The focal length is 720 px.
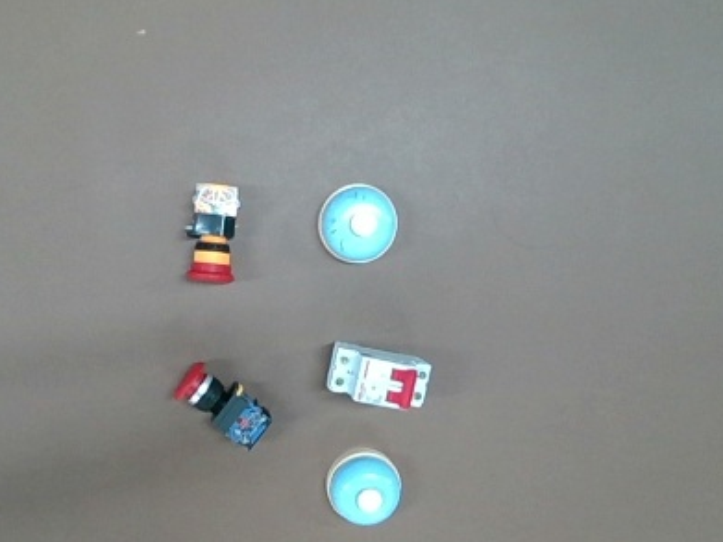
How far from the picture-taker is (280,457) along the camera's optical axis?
0.60m

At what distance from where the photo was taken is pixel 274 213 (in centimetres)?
59.4

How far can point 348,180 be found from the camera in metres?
0.60

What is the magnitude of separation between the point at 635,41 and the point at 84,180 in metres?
0.46

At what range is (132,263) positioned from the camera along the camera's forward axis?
1.898ft

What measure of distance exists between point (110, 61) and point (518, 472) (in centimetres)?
48.8

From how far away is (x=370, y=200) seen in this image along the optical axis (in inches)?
22.49

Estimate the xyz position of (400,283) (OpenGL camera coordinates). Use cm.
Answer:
(3.1, -1.2, -61.2)

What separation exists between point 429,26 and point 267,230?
20.9cm

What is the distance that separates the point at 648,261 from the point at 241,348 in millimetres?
356

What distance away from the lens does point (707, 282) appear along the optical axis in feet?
2.13

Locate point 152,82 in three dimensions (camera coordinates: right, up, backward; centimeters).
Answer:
(-16.8, 15.0, -57.4)

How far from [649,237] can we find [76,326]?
1.611 ft

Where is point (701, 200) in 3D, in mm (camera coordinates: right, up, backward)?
(288, 58, -645)

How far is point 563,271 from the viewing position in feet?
2.07

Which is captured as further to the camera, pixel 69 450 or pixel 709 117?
pixel 709 117

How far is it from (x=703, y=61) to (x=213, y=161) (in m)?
0.41

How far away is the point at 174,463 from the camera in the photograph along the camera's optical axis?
0.59 m

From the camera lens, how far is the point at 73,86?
0.56 meters

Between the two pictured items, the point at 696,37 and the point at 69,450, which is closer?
the point at 69,450

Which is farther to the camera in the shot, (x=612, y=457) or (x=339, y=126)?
(x=612, y=457)
